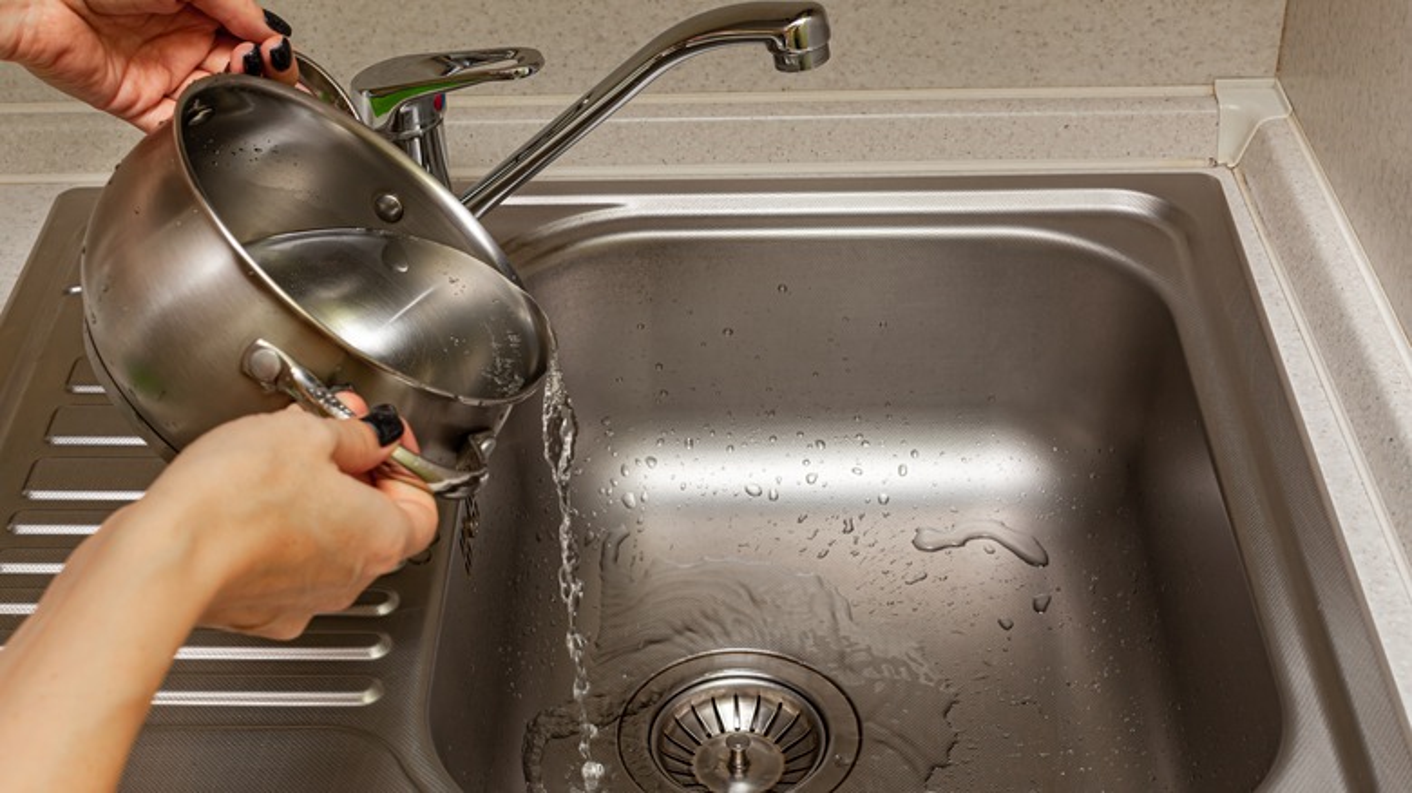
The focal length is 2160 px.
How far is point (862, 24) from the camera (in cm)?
128.0
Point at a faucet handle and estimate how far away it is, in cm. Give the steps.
Pixel: (433, 80)
Opposite edges: (353, 100), (538, 53)
Size in pixels = sqrt((538 - 353)^2 + (100 - 53)^2) = 191 px
Real size: about 9.6 cm
Depth = focal length * real size / size in pixels = 2160 * 9.6 / 191 = 108.6 cm
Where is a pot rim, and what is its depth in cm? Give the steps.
Pixel: (402, 165)
Opposite edges: (189, 85), (533, 393)
Size in pixels = sqrt((533 - 189)^2 + (393 - 85)^2) = 462 px
Real size: about 20.1 cm
Depth = focal length * real size / size in pixels = 2160 * 20.1 / 462 = 94.0 cm
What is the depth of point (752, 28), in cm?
106.2
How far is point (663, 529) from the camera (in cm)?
128.7
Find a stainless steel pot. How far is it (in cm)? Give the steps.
Pixel: (238, 305)
Opposite edges: (93, 214), (545, 363)
Size in pixels = sqrt((545 - 93)^2 + (363 - 214)^2) = 476 px
Real size: about 19.6 cm
Depth = focal length * real size / size in pixels = 2160 * 19.6 / 476 = 88.9 cm
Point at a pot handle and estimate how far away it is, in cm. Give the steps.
Pixel: (330, 406)
Opposite edges: (245, 352), (475, 491)
Size in pixels = sqrt((475 - 245)^2 + (491 - 352)^2) = 269 px
Real size: about 10.6 cm
Depth = focal length * real size / size in pixels = 2160 * 10.6 / 269 = 85.1 cm
